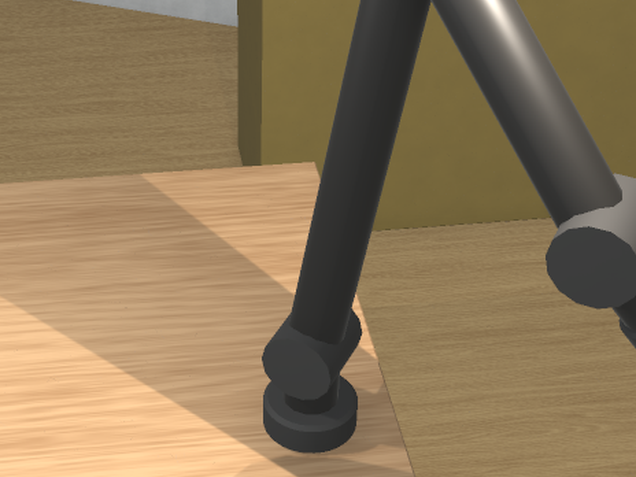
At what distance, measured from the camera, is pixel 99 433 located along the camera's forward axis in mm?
1287

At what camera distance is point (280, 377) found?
1239 mm

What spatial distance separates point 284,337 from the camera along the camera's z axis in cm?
121.3

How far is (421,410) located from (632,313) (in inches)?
55.68

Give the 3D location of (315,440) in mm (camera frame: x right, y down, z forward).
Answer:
(-2, 186, 1262)

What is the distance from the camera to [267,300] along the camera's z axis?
1.46 m

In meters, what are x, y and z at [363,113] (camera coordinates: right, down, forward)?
(0.036, -0.097, 1.060)

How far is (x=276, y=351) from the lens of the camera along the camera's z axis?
122.4 centimetres

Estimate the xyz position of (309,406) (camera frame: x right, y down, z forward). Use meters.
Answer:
(-0.008, 0.155, 1.262)

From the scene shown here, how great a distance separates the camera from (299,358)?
1216 mm

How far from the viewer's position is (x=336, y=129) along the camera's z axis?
108.7cm

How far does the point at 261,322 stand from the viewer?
142.8cm

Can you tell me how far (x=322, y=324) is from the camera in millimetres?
1201
